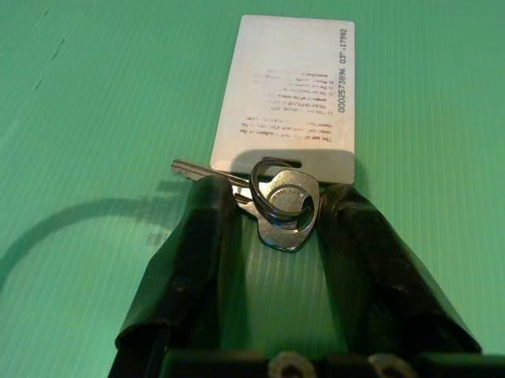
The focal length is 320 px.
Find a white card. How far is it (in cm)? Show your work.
Position in the image: (291, 96)
Edge pixels: (224, 90), (354, 103)
Size in the image = sqrt((354 - 224)^2 + (103 - 90)^2) = 131 px
True size ≈ 5.0 cm
Distance from the camera = focal length * true size / size in the image = 320 * 5.0 / 131 = 12.2 cm
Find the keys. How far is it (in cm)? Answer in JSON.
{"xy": [280, 206], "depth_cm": 10.1}
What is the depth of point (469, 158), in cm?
11.9
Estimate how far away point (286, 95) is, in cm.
12.1
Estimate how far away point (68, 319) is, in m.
0.098
